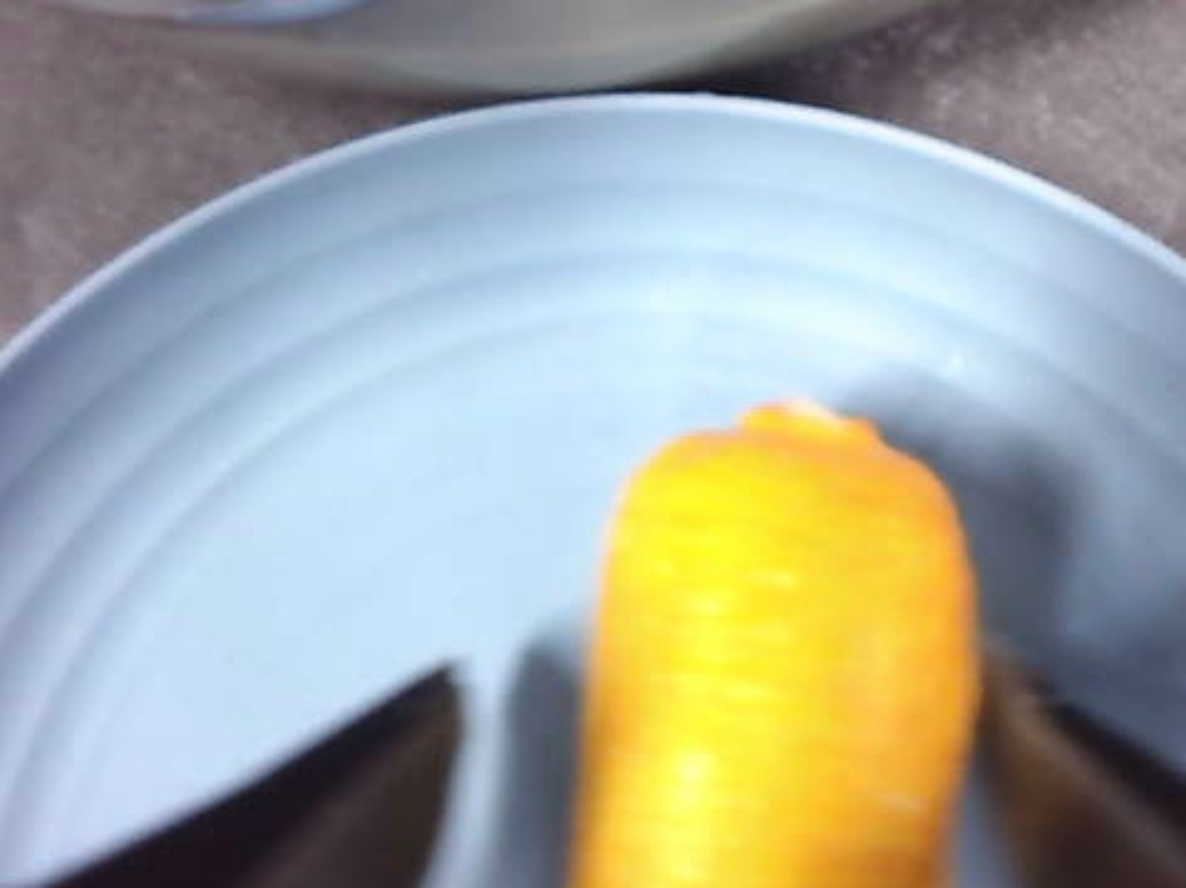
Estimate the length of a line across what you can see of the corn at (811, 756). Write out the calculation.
Physical span ≈ 3.7 cm
Edge pixels: (584, 725), (962, 778)
Apparent span = √((962 − 584)² + (778 − 725)²) = 382 px
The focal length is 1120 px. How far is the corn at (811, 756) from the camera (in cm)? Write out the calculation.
Depth = focal length × physical span ÷ apparent span = 1120 × 3.7 ÷ 382 = 10.8 cm
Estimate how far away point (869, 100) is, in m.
0.158
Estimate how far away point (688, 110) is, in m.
0.133
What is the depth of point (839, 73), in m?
0.159
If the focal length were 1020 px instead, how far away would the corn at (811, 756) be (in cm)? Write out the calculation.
Depth = focal length × physical span ÷ apparent span = 1020 × 3.7 ÷ 382 = 9.9 cm
